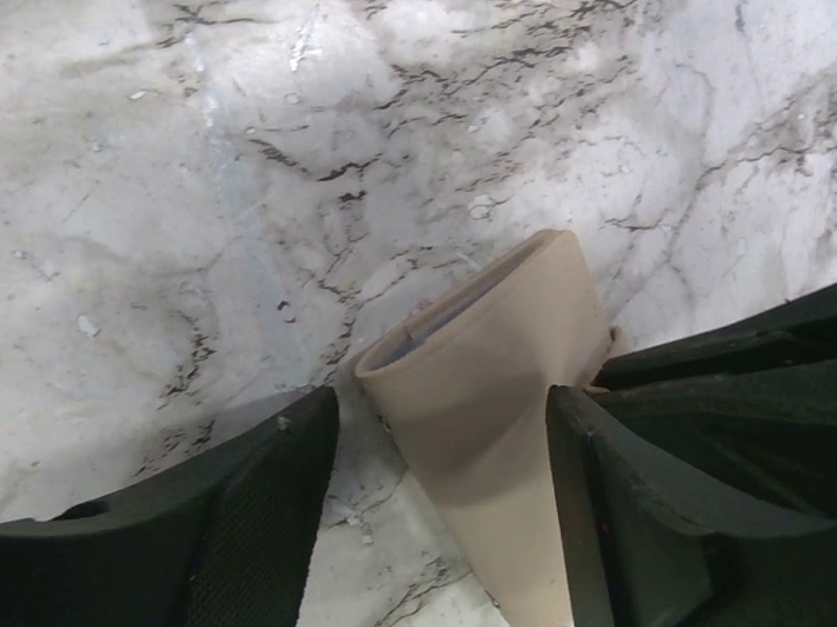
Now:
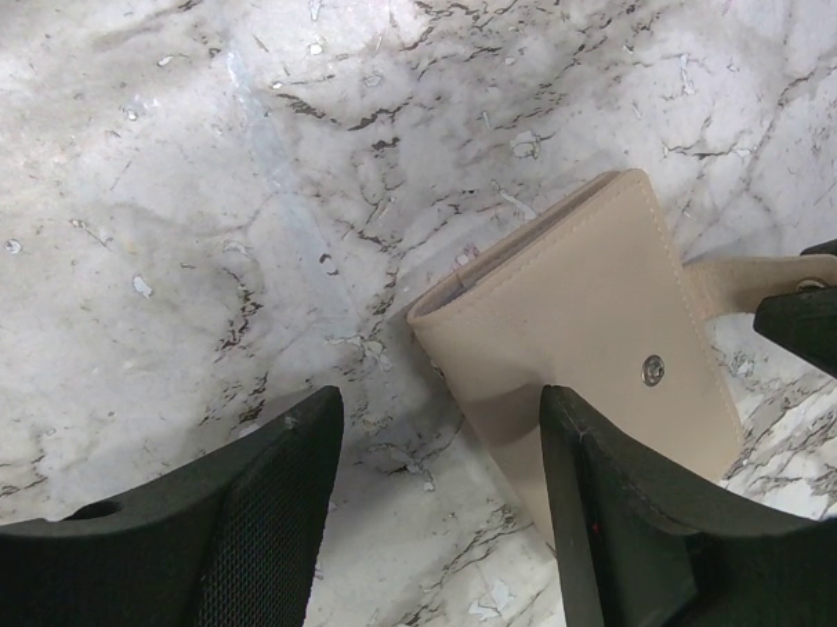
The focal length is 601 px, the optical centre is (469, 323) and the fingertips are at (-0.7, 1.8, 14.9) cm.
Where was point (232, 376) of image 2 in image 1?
[176, 424]
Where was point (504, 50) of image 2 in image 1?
[469, 118]
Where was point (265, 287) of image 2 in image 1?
[220, 333]
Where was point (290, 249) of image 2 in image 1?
[249, 294]
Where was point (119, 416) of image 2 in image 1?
[44, 466]
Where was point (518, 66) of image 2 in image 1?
[480, 134]
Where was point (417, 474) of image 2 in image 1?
[357, 527]
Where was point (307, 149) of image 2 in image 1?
[275, 196]
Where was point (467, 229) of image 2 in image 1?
[423, 285]
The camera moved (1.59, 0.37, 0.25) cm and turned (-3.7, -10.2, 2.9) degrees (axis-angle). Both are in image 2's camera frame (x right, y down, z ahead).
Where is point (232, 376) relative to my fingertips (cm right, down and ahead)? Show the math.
Same point in image 1: (176, 424)
Lens distortion: small
Corrected for the turn = (176, 424) rotated by (3.7, 10.2, -2.9) degrees = (305, 390)
Disparity in x = 305 - 232 = 73 px
Pixels from centre = 305 - 469 = -164 px
Depth = (focal length * move right - pixels from centre * move ahead) / disparity = (601 * 1.59 - (-164) * 0.25) / 73 = (955.59 - (-41)) / 73 = 996.59 / 73 = 13.7 cm
Right of the camera = (x - centre x) * depth / focal length = (232 - 469) * 13.7 / 601 = -5.4 cm
Down from the camera = (y - centre y) * depth / focal length = (376 - 323) * 13.7 / 601 = 1.2 cm
From the fingertips = (right, down, depth) - fingertips = (-5.4, 1.2, 13.7) - (-0.7, 1.8, 14.9) = (-4.7, -0.6, -1.2) cm
If I closed now, would that point be between the fingertips? maybe
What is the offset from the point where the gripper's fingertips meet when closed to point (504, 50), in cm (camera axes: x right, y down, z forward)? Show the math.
Same point in image 1: (469, 118)
Lens distortion: small
Corrected for the turn = (469, 118) rotated by (3.7, 10.2, -2.9) degrees = (567, 68)
Disparity in x = 567 - 504 = 63 px
Pixels from centre = 567 - 469 = 98 px
Depth = (focal length * move right - pixels from centre * move ahead) / disparity = (601 * 1.59 - 98 * 0.25) / 63 = (955.59 - 24.5) / 63 = 931.09 / 63 = 14.8 cm
Right of the camera = (x - centre x) * depth / focal length = (504 - 469) * 14.8 / 601 = 0.9 cm
Down from the camera = (y - centre y) * depth / focal length = (50 - 323) * 14.8 / 601 = -6.7 cm
From the fingertips = (right, down, depth) - fingertips = (0.9, -6.7, 14.8) - (-0.7, 1.8, 14.9) = (1.6, -8.5, -0.1) cm
If I closed now, would that point be between the fingertips? no
